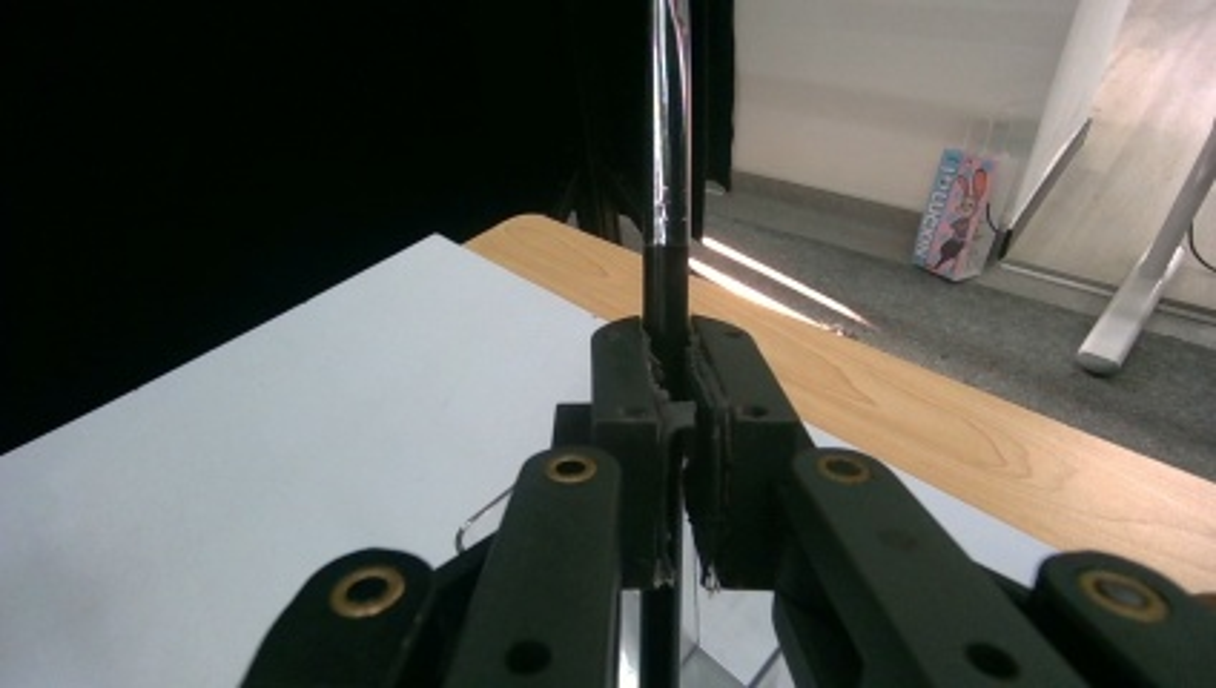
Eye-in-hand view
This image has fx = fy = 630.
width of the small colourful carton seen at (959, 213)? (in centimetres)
Something like 15.6 centimetres.
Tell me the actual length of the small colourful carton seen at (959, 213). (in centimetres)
Approximately 27.9 centimetres.
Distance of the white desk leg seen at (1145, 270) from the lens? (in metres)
It's about 1.309 metres away.
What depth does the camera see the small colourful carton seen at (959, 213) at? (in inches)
It's 53.5 inches away.
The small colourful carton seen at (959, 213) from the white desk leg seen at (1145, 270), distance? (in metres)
The distance is about 0.394 metres.
